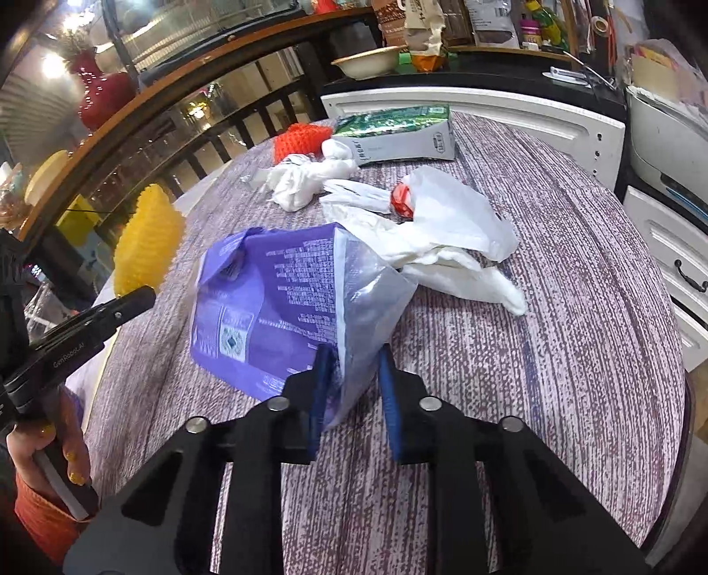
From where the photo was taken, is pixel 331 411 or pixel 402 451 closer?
pixel 402 451

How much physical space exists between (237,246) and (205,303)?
50 mm

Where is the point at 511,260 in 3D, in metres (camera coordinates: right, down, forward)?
(0.095, -0.016, 0.145)

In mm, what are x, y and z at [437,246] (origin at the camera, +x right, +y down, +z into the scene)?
(35, -17, 111)

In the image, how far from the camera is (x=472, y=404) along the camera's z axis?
0.107m

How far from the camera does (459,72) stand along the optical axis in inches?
14.77

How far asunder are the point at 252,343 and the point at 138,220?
11.6cm

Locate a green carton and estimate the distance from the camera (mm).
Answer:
[398, 132], 218 mm

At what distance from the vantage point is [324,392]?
91mm

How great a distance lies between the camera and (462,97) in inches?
15.68

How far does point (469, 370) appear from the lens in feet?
0.384

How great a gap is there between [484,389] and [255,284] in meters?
0.127

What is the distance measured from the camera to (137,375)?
18.8 centimetres

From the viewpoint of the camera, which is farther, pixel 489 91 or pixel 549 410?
pixel 489 91

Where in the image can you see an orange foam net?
(301,139)

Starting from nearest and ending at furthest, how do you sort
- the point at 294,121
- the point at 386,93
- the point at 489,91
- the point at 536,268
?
the point at 536,268, the point at 489,91, the point at 386,93, the point at 294,121

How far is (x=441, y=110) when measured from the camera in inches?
7.97

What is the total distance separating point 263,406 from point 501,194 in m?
0.209

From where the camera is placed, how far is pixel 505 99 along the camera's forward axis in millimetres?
336

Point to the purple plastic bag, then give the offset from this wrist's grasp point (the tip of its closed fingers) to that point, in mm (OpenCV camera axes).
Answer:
(274, 305), offset (-43, -27, 7)
